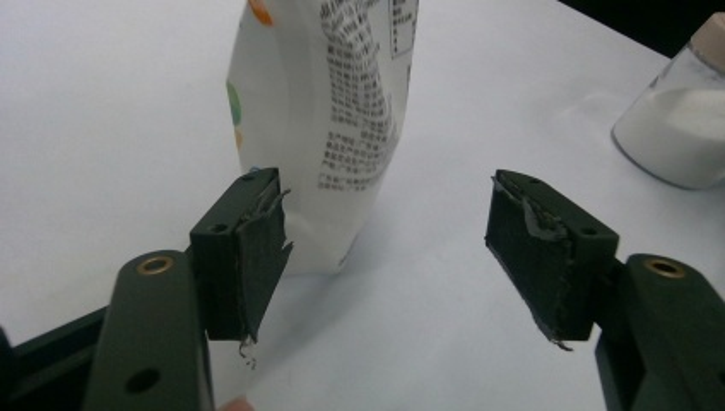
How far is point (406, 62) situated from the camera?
13.6 cm

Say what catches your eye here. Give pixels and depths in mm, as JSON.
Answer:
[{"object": "crinkled white printed pouch", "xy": [330, 120], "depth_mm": 112}]

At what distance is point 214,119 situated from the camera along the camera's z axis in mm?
211

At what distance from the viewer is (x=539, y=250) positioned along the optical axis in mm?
85

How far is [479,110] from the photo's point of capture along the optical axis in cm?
27.8

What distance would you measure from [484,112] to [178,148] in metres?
0.210

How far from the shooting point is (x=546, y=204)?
0.277 ft

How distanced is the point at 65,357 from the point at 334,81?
8.2 centimetres

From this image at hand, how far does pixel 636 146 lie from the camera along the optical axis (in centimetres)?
27.1

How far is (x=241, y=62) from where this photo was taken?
0.105m

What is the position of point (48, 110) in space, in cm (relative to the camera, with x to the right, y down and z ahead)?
(-16.1, -4.9, 19.0)

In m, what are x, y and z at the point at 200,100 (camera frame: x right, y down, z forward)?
(-0.095, -0.062, 0.220)

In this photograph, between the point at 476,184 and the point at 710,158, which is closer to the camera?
the point at 476,184

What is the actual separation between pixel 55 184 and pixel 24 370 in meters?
0.134

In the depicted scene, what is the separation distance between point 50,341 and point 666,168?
33.8 cm

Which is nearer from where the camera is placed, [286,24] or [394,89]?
[286,24]

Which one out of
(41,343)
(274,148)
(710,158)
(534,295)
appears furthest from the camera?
(710,158)

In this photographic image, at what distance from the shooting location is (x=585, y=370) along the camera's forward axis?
0.512ft
